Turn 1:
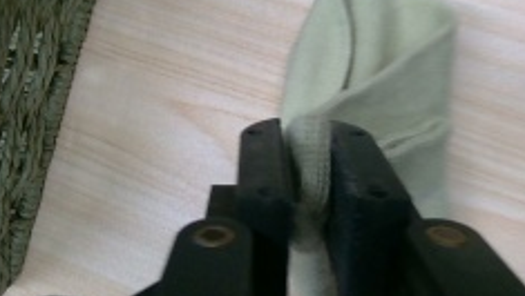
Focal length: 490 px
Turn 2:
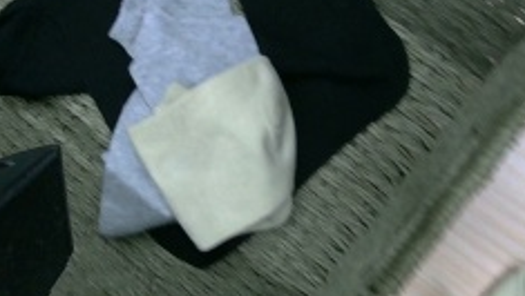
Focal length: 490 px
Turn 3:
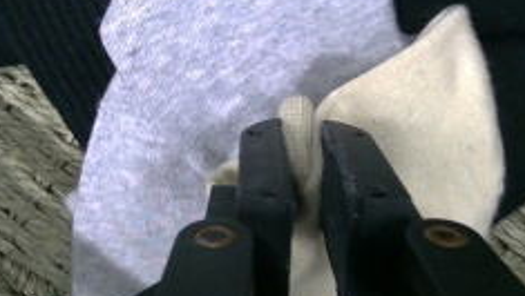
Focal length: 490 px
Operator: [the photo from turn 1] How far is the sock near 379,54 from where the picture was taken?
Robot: 0.132 m
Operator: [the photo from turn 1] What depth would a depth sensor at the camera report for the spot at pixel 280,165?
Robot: 0.089 m
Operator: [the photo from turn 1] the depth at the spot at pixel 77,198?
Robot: 0.175 m
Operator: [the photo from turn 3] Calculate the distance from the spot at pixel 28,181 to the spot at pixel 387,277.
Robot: 0.128 m
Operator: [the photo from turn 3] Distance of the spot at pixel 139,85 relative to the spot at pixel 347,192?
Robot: 0.064 m
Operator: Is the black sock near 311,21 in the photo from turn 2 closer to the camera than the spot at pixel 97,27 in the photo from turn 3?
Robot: No
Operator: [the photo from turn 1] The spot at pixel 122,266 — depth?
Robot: 0.175 m
